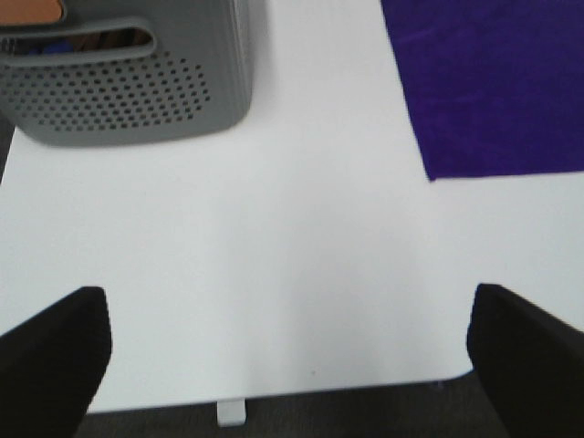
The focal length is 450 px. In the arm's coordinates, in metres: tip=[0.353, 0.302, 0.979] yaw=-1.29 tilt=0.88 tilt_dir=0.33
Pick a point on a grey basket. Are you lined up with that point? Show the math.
Grey basket: at (183, 84)
Going straight down, the gripper lands at: (300, 405)
Gap right in the picture ≈ -0.095 m
Gap up in the picture ≈ 0.239 m
Picture right, in the arm's axes = (cos(yaw), sin(yaw)) = (cos(-1.29), sin(-1.29)) = (0.277, -0.961)
Picture up, in the arm's axes = (-sin(yaw), cos(yaw)) = (0.961, 0.277)
Move = gap right · picture right + gap up · picture up = -0.095 · (0.277, -0.961) + 0.239 · (0.961, 0.277) = (0.203, 0.157) m
Goal = tip + move = (0.353, 0.302) + (0.203, 0.157) = (0.556, 0.459) m
Distance to move = √(0.203² + 0.157²) = 0.257 m
Lined up (within 0.02 m)? 0.257 ≥ 0.02, so no
